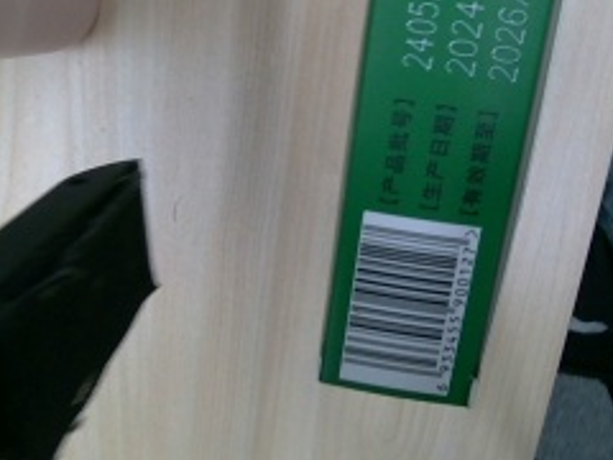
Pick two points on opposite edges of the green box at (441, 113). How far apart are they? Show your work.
True size ≈ 2.6 cm
Endpoints: (359, 96), (529, 131)
Size in pixels = √((529 - 359)² + (131 - 96)²) = 174 px
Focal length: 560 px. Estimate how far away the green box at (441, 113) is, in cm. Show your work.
Distance from the camera = focal length · true size / size in pixels = 560 · 2.6 / 174 = 8.4 cm
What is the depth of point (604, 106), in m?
0.223
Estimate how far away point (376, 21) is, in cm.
8.2
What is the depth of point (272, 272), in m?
0.243
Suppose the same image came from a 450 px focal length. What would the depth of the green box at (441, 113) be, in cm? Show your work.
Distance from the camera = focal length · true size / size in pixels = 450 · 2.6 / 174 = 6.7 cm
